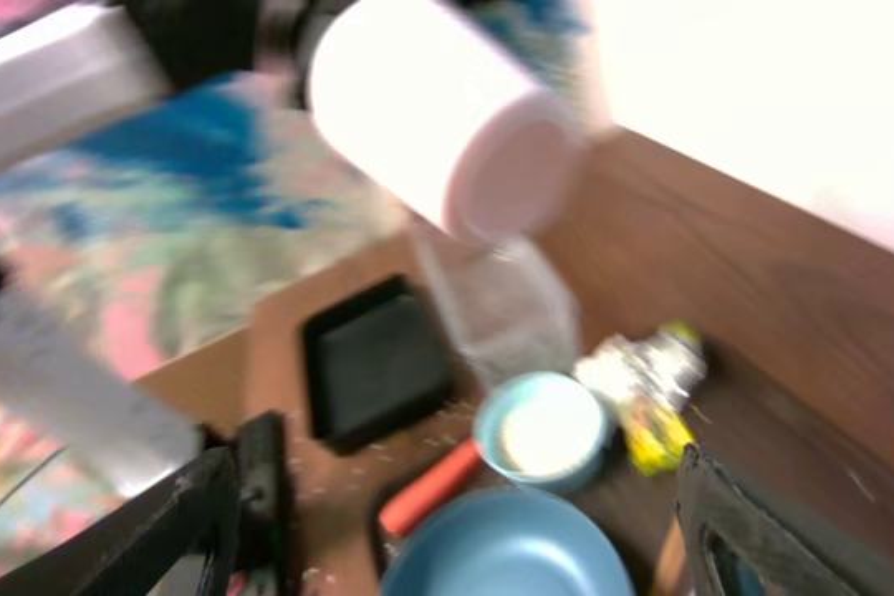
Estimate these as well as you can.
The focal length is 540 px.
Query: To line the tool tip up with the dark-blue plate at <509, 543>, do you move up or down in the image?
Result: Down.
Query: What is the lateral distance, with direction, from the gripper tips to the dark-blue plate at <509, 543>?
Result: Right by 39 millimeters.
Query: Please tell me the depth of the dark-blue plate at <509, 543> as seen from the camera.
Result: Approximately 466 millimeters.
